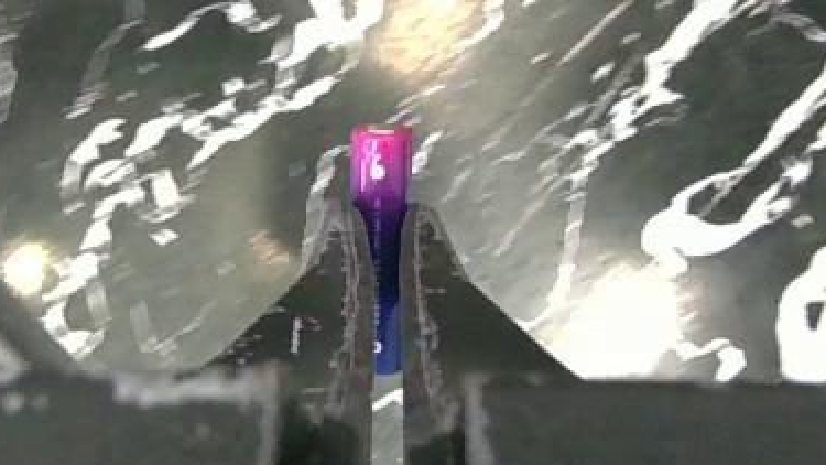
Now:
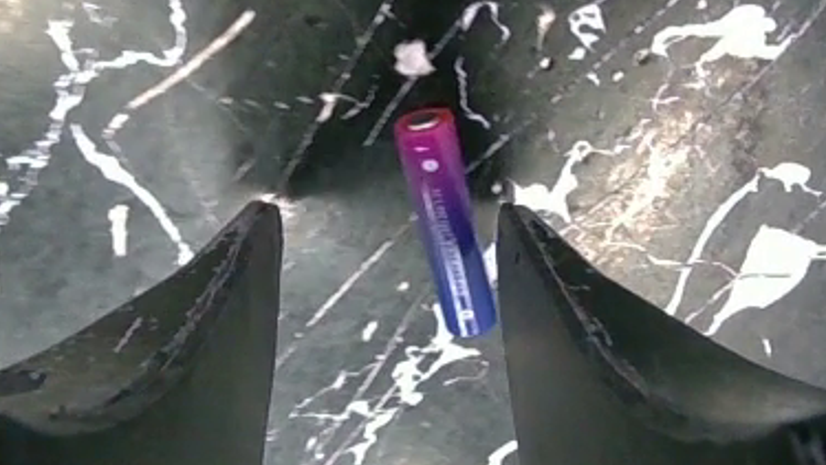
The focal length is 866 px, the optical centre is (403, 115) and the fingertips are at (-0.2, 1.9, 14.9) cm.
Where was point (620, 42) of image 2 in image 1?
out of view
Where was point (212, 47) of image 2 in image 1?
out of view
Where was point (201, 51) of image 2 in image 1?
out of view
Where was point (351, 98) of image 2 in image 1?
out of view
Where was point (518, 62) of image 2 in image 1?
out of view
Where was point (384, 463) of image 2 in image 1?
[596, 191]
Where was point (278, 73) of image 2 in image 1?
out of view
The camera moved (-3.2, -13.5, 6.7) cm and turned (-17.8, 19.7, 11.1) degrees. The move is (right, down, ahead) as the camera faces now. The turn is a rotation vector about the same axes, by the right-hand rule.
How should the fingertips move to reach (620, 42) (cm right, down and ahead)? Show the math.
In image 1: out of view, so can't triangulate
Depth ≈ 14.7 cm
Right of the camera = (x - centre x) · depth / focal length = (620 - 403) · 14.7 / 866 = 3.7 cm
Down from the camera = (y - centre y) · depth / focal length = (42 - 115) · 14.7 / 866 = -1.2 cm
From the fingertips = (right, down, depth) - fingertips = (3.7, -1.2, 14.7) - (-0.2, 1.9, 14.9) = (3.9, -3.1, -0.2) cm
Would closing now pinch that exact spot? no
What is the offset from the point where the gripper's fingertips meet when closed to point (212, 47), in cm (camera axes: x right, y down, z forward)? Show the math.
In image 1: out of view, so can't triangulate
Depth ≈ 14.8 cm
Right of the camera = (x - centre x) · depth / focal length = (212 - 403) · 14.8 / 866 = -3.3 cm
Down from the camera = (y - centre y) · depth / focal length = (47 - 115) · 14.8 / 866 = -1.2 cm
From the fingertips = (right, down, depth) - fingertips = (-3.3, -1.2, 14.8) - (-0.2, 1.9, 14.9) = (-3.1, -3.1, -0.1) cm
Would closing now pinch that exact spot? no
